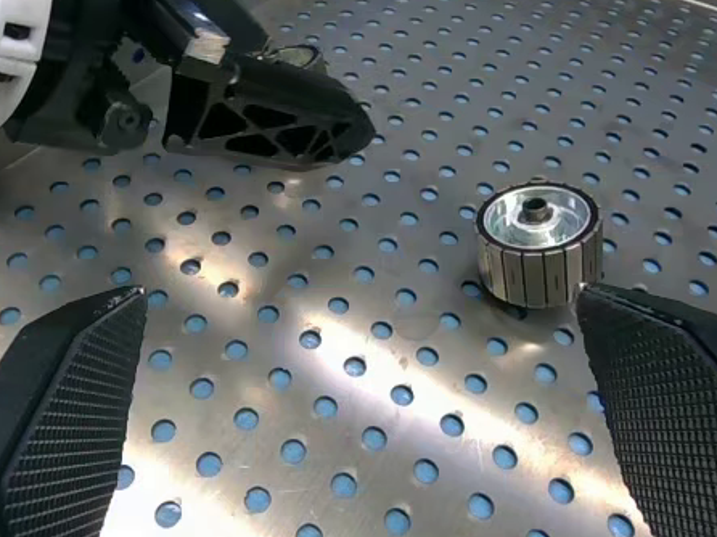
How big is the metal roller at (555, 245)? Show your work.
Physical size ≈ 3.5 cm
Edges: (479, 245), (602, 245)
Size in the image = 602 − 479 = 123 px
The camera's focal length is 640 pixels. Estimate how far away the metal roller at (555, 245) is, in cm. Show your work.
Distance = focal length × physical size / size in the image = 640 × 3.5 / 123 = 18.2 cm
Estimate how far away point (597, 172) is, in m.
0.255
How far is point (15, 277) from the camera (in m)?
0.207
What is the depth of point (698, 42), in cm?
32.6
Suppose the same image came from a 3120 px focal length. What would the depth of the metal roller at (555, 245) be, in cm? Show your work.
Distance = focal length × physical size / size in the image = 3120 × 3.5 / 123 = 88.8 cm
